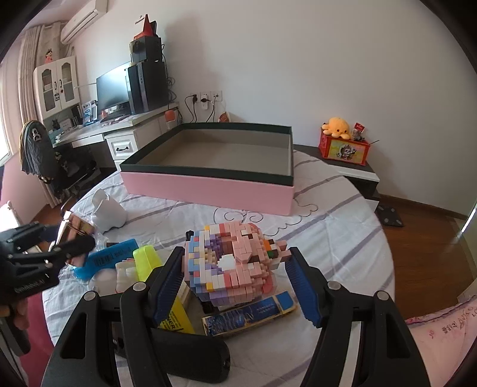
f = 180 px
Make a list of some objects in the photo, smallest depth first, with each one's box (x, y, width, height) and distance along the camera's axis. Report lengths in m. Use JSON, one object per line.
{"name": "yellow bottle", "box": [133, 245, 62, 89], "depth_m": 0.126}
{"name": "blue rectangular box", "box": [202, 291, 95, 45], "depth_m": 0.127}
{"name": "blue plastic package", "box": [73, 239, 66, 41], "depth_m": 0.175}
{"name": "white ceramic cup", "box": [91, 189, 36, 44], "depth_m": 0.208}
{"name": "pink cardboard box", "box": [120, 123, 174, 92], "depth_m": 0.342}
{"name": "orange octopus plush toy", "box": [322, 117, 29, 23], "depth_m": 0.944}
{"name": "black computer tower", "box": [128, 60, 41, 54], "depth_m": 0.957}
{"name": "red box", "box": [319, 131, 51, 35], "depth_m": 1.006}
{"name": "computer monitor", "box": [96, 63, 34, 49], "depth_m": 1.105}

